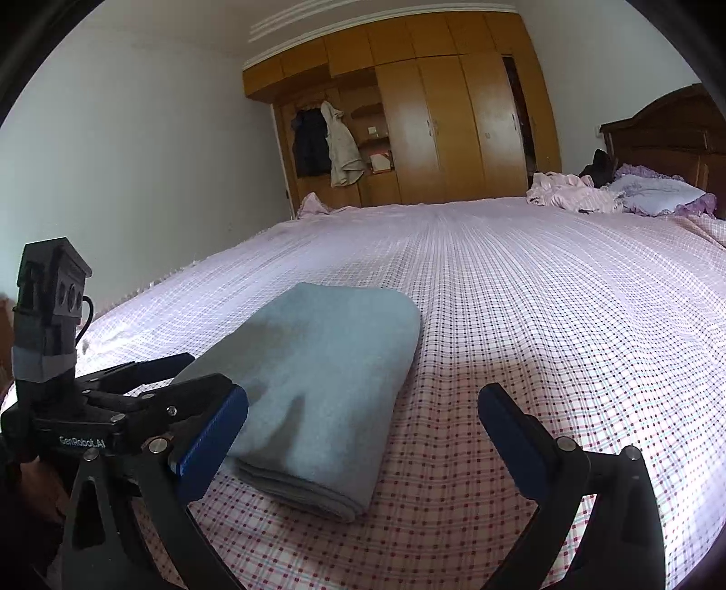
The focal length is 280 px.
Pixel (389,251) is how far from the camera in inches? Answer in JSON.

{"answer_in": 18.3}

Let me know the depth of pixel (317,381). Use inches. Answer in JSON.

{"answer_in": 5.7}

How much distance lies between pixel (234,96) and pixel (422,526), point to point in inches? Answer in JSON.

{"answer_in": 126.5}

